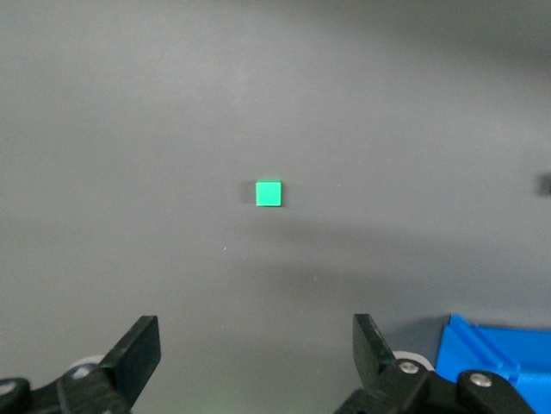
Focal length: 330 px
The green cube lies ahead of the gripper tips, along the gripper axis, by three hundred fifty-six millimetres.
To line the gripper up with the green cube in its own frame, it must move sixty-three millimetres up.
